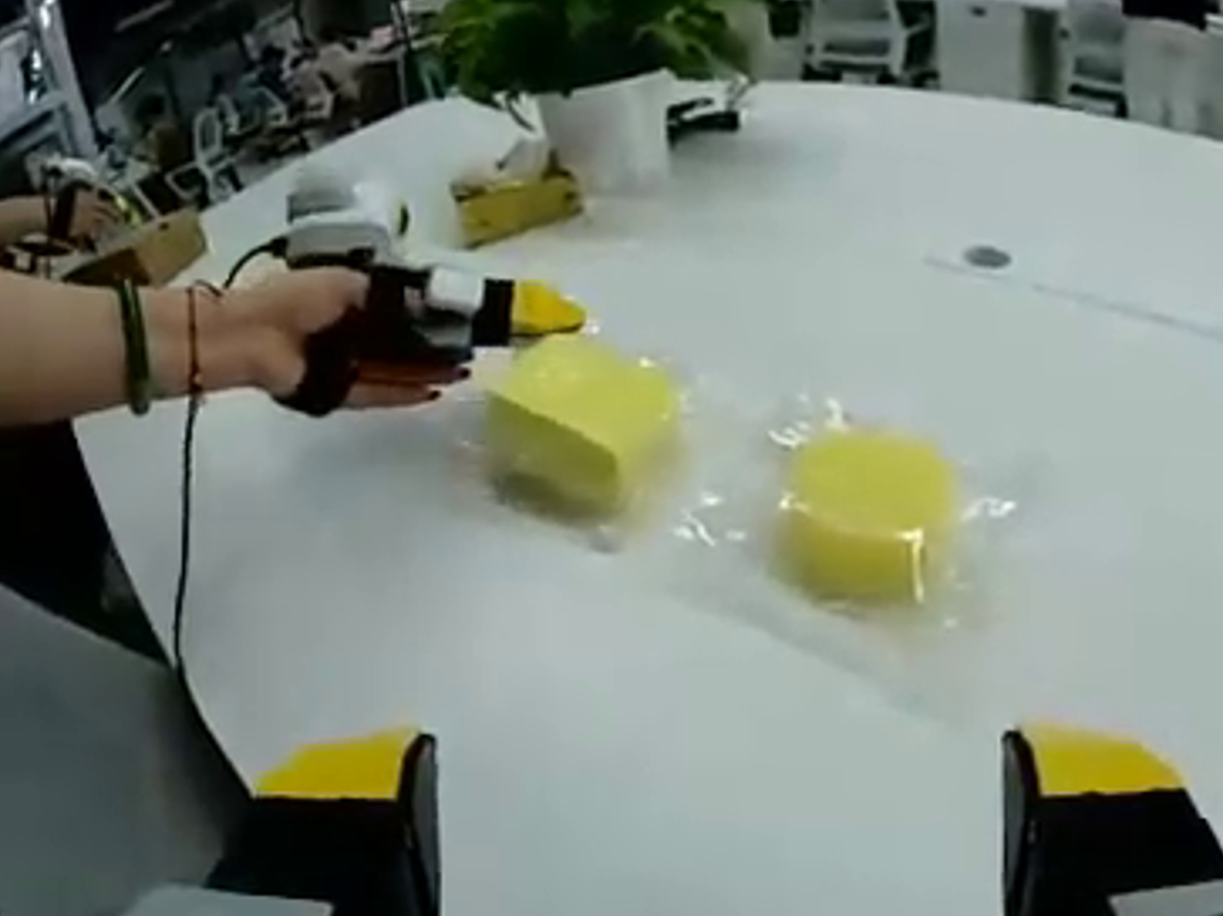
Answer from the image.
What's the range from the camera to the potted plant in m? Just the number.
0.620
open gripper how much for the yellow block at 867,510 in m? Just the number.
0.075
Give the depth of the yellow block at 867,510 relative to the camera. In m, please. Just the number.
0.299
